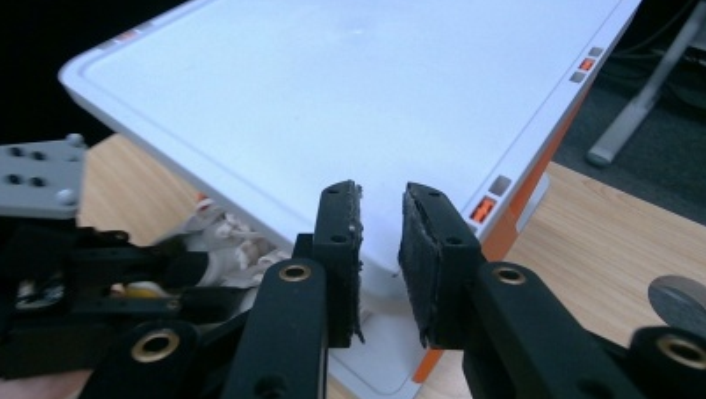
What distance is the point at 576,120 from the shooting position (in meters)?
1.36

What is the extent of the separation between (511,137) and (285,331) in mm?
133

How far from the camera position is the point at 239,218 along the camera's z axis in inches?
5.67

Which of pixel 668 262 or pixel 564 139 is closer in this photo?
pixel 668 262

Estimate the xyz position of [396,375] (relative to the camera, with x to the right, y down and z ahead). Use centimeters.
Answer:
(2.8, 11.5, 24.8)

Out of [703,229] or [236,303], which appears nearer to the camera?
[236,303]

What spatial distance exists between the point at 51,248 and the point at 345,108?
5.43 inches

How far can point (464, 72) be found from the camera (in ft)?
0.62

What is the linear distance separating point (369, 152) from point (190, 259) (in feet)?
0.47

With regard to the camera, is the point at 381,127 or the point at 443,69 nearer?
the point at 381,127

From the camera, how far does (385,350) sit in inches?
10.21

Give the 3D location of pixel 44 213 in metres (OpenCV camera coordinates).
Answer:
(-0.121, 0.005, 0.147)

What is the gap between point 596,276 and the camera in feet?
0.97

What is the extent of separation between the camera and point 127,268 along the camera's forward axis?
0.22m

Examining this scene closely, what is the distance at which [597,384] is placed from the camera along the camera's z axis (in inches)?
1.86

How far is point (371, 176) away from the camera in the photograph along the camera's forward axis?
5.80 inches

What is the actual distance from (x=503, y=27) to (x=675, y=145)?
1407 mm
